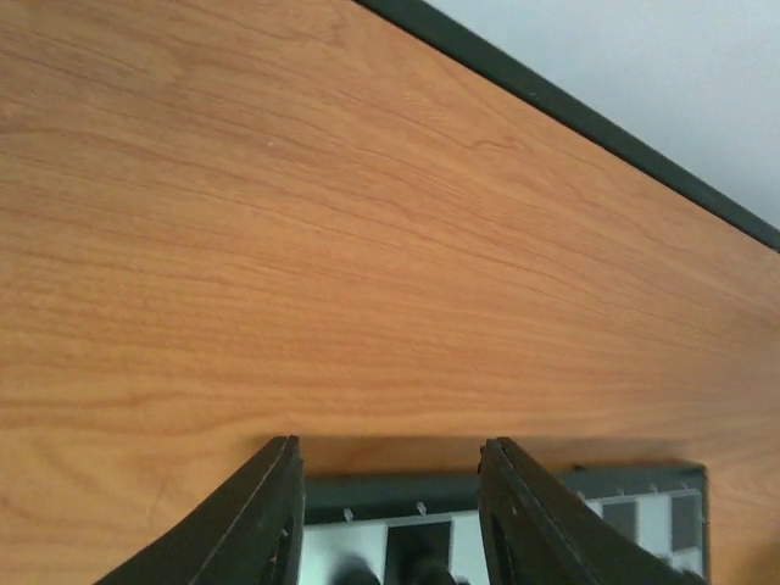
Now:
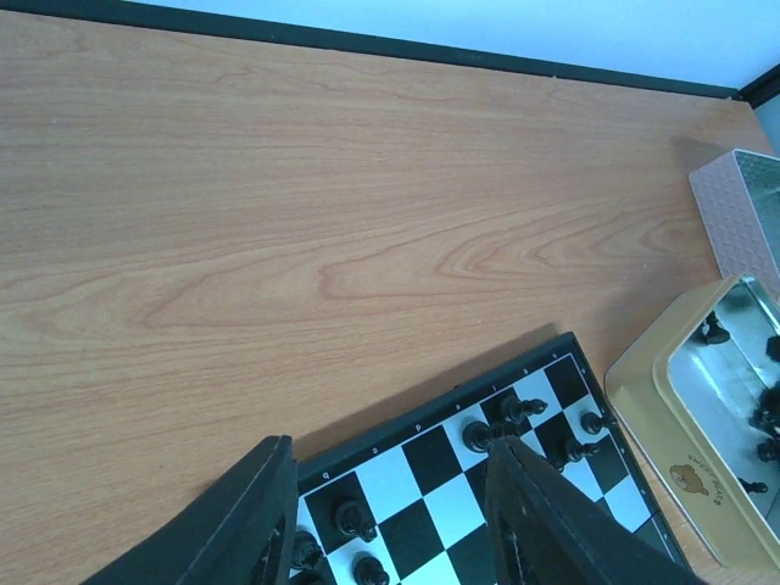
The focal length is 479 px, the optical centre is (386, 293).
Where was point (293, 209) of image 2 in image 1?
[504, 360]
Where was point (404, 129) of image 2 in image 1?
[635, 278]
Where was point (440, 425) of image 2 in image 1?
out of view
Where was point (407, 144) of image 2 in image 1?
[634, 299]
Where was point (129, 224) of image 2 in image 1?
[317, 337]
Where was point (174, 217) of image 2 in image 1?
[374, 340]
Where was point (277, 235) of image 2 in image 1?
[478, 396]
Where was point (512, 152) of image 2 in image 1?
[719, 338]
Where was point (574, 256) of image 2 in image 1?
[739, 488]
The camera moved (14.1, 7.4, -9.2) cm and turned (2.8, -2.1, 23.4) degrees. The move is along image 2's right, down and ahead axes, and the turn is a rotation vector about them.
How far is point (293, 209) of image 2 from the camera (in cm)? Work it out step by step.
Same point in image 1: (504, 360)
Lens distortion: small
With the camera's turn undone = (504, 360) rotated by (-2.8, 2.1, -23.4) degrees = (545, 327)
Parallax in x = 545 - 293 = 252 px
Pixels from centre = 545 - 386 = 159 px
Depth = (focal length * move right - pixels from centre * move ahead) / parallax = (479 * 14.1 - 159 * (-9.2)) / 252 = (6753.9 - (-1462.8)) / 252 = 8216.7 / 252 = 32.6 cm
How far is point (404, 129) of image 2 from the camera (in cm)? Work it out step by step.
Same point in image 1: (635, 278)
Lens distortion: small
With the camera's turn undone = (635, 278) rotated by (-2.8, 2.1, -23.4) degrees = (634, 198)
Parallax in x = 634 - 404 = 230 px
Pixels from centre = 634 - 386 = 248 px
Depth = (focal length * move right - pixels from centre * move ahead) / parallax = (479 * 14.1 - 248 * (-9.2)) / 230 = (6753.9 - (-2281.6)) / 230 = 9035.5 / 230 = 39.3 cm
